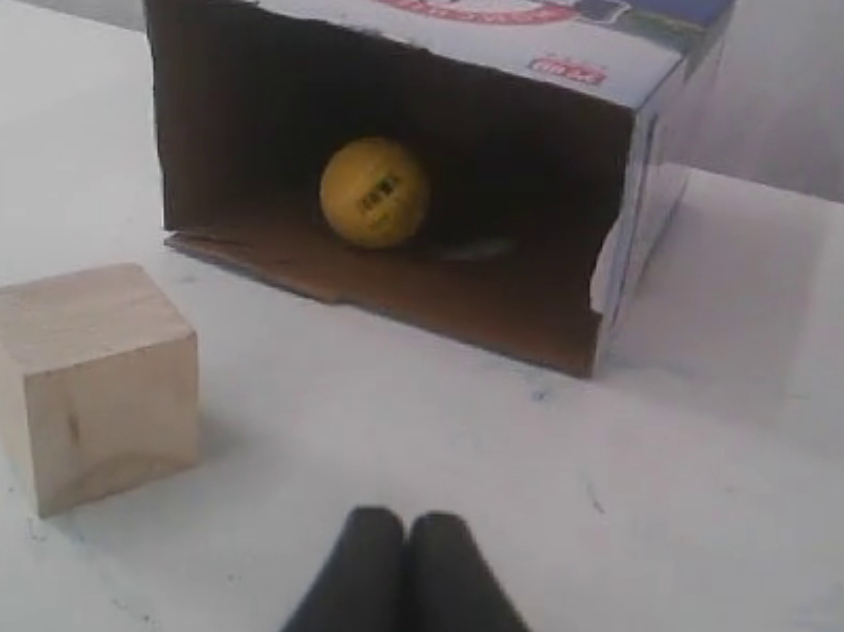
Please find the distance between the yellow tennis ball near (374, 196) and the gripper's fingertips. Tell me briefly. 412 millimeters from the fingertips.
How far must the arm move sideways so the gripper is aligned with the open cardboard box near (643, 171)? Tell me briefly. 106 millimeters right or so.
How far forward must the end effector still travel before its fingertips draw level with the open cardboard box near (643, 171)? Answer in a sentence. The open cardboard box near (643, 171) is 335 millimeters ahead.
remaining fingertip advance to the light wooden cube near (87, 387)? Tell me briefly. Something like 222 millimeters.
How far is the light wooden cube near (87, 387) laterally from where the fingertips are? Answer in a sentence. I'd say 106 millimeters left.
